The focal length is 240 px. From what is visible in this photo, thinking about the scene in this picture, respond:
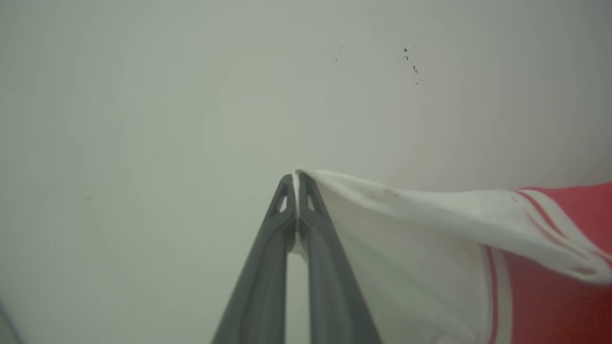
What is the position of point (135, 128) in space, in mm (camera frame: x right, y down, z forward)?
(-258, -56, 351)

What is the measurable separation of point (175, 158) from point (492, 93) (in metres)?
0.438

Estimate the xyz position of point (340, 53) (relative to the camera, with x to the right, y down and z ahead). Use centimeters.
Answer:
(4.9, -15.0, 31.2)

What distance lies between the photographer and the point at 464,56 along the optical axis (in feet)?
0.943

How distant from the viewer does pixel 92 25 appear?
1.189ft

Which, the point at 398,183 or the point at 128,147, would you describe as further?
the point at 128,147

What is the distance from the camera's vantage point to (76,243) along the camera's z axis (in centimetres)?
39.0

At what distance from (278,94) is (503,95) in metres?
0.288

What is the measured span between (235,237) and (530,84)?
1.447ft

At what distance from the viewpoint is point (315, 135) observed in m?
0.316

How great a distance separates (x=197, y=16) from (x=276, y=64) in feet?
0.477

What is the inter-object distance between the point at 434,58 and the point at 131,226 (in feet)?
1.666

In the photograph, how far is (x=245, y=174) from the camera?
0.332 metres

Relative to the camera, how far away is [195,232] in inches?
13.93

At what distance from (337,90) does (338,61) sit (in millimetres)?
38

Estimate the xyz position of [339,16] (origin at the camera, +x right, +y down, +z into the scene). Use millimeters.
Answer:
(49, -202, 313)

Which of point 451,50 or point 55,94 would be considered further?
point 55,94

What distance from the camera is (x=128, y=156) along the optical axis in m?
0.354

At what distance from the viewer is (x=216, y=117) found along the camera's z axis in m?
0.335

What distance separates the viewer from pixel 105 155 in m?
0.360
